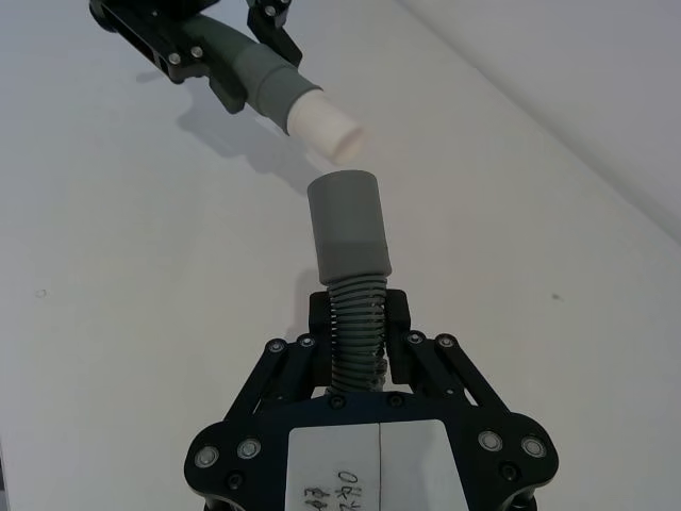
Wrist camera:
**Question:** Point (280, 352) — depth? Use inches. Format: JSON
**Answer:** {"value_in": 6}

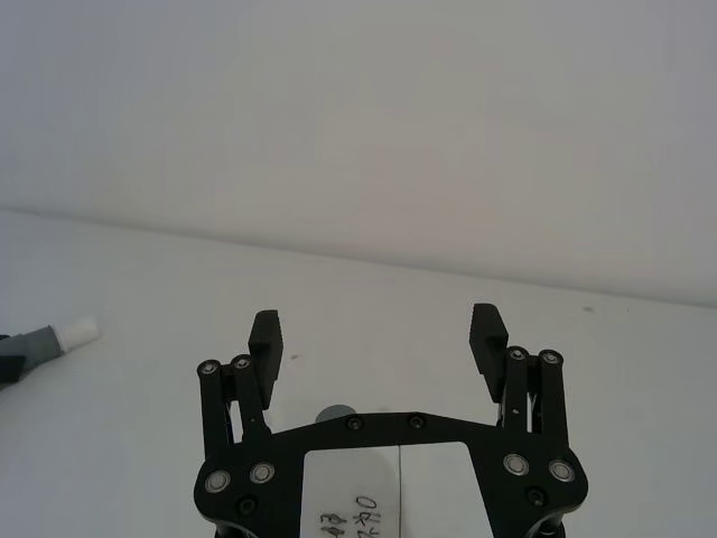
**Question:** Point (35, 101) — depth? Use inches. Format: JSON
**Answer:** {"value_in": 20}

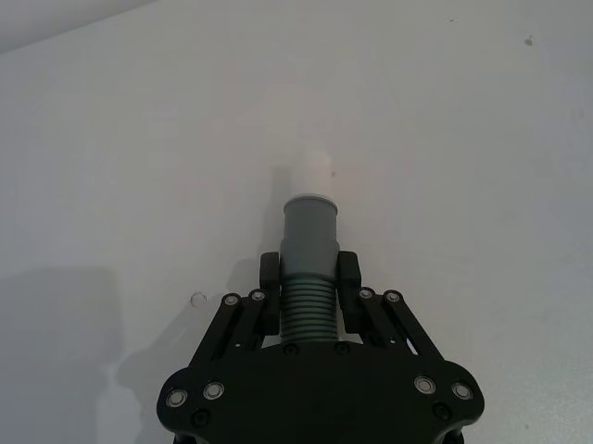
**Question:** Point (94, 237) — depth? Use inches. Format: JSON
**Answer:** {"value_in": 8}

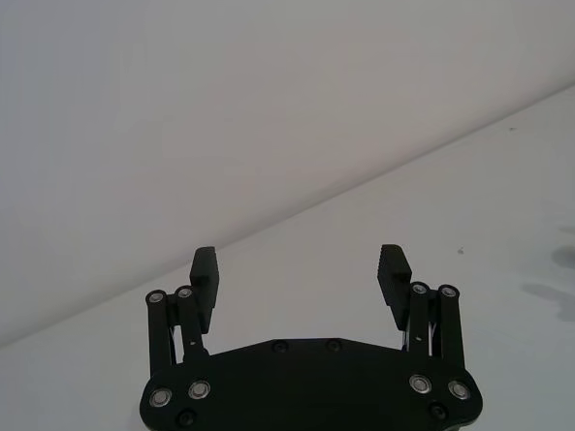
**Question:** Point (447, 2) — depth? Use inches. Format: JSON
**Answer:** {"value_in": 19}

